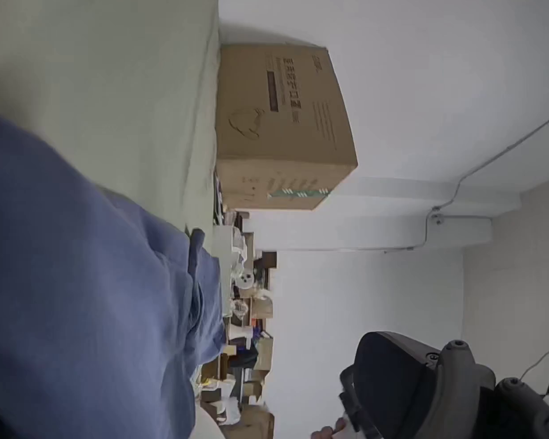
Operator: nearer the camera? point column 217, row 139 or point column 329, row 248
Format: JSON
Robot: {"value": "point column 217, row 139"}
Operator: How far away from the viewer does point column 277, row 216 sit, in metres? Round it. Format: JSON
Robot: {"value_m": 3.3}
Operator: Hey, which is nearer the camera, point column 437, row 238 or point column 286, row 391? Format: JSON
Robot: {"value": "point column 286, row 391"}
